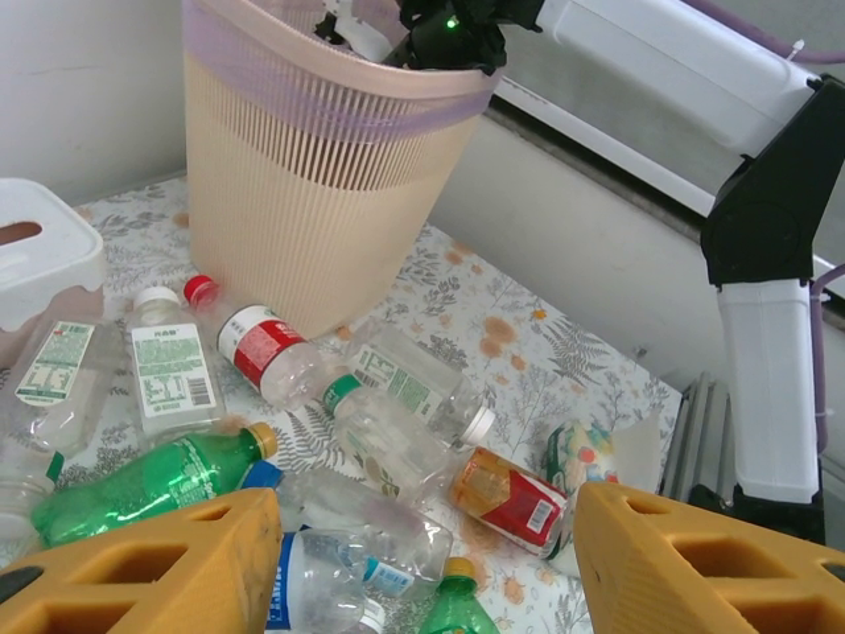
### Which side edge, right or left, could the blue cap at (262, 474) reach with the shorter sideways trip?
Left

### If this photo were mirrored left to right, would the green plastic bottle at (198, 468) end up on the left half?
No

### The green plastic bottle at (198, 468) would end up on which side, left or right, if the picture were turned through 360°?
Left

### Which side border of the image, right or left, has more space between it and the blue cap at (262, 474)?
Right

